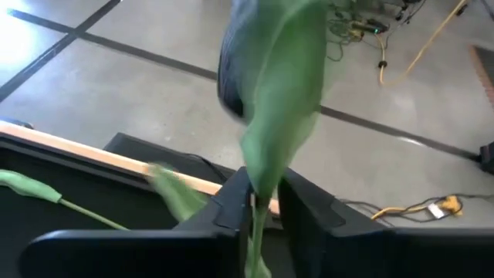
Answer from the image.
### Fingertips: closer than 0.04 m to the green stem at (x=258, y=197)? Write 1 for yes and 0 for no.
1

